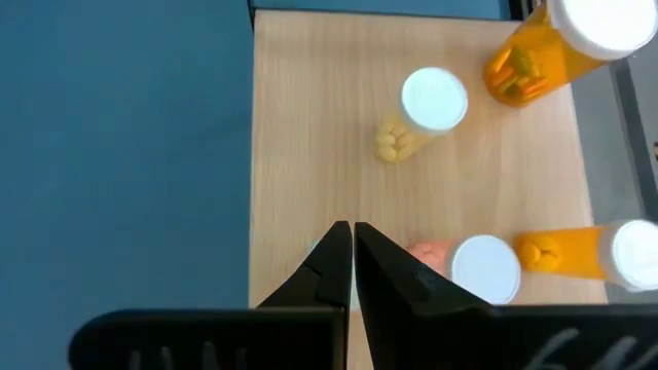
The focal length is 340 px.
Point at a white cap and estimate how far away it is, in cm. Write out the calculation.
Location: (433, 97)
Edges: (434, 67), (434, 135)
Size in the image = 135 - 67 = 68 px
Physical size ≈ 2.8 cm
Depth = focal length * physical size / size in the image = 340 * 2.8 / 68 = 14.0 cm
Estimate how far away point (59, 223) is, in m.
0.302
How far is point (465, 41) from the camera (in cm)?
21.0
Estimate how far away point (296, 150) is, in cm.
18.6
